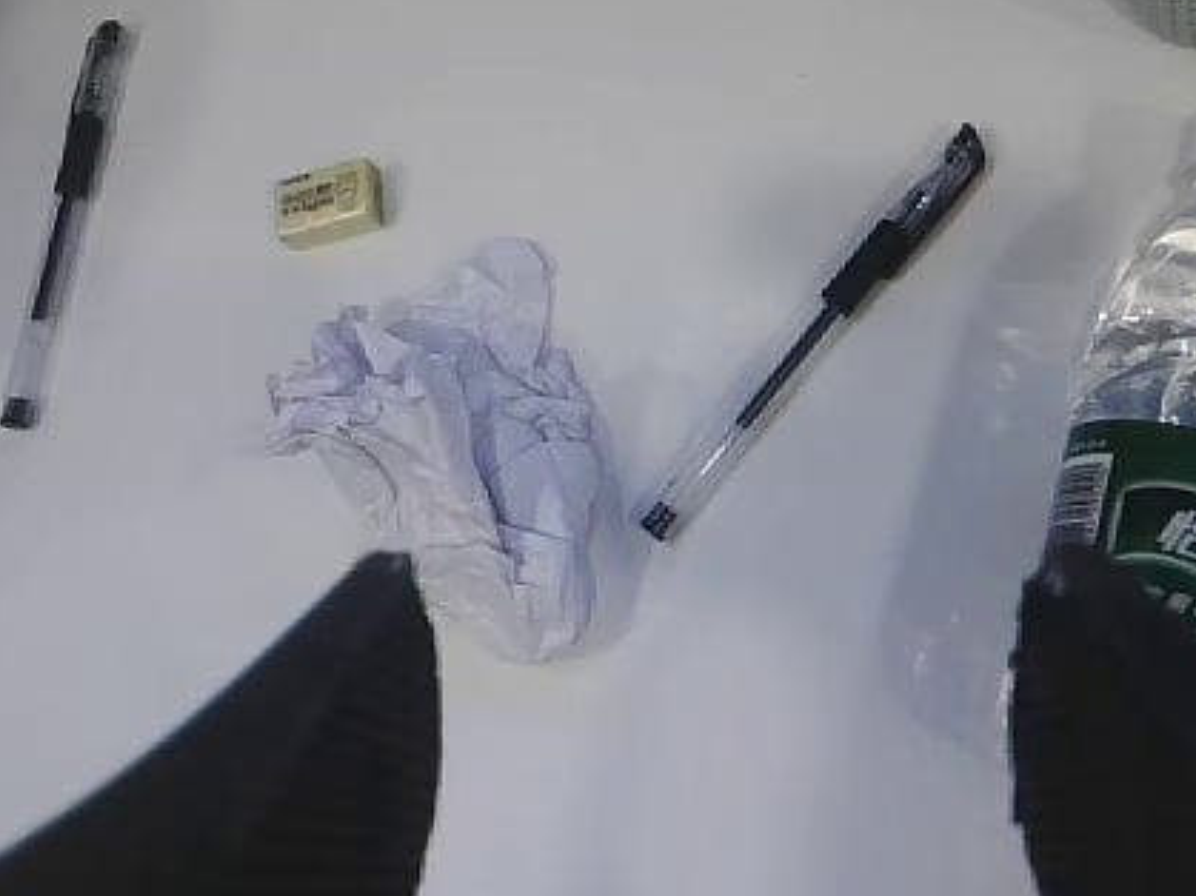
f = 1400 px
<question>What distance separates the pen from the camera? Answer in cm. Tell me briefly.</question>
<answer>The depth of the pen is 40.1 centimeters.</answer>
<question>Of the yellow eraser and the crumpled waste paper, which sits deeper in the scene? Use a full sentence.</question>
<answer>Out of the yellow eraser and the crumpled waste paper, the one further from the camera is the yellow eraser.</answer>
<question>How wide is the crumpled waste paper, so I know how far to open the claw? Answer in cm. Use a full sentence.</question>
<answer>The real-world width of the crumpled waste paper is close to 7.3 centimeters.</answer>
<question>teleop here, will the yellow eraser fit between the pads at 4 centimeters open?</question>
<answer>Yep</answer>
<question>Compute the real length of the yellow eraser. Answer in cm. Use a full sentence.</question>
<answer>In the real world, the longest dimension of the yellow eraser is about 3.5 centimeters.</answer>
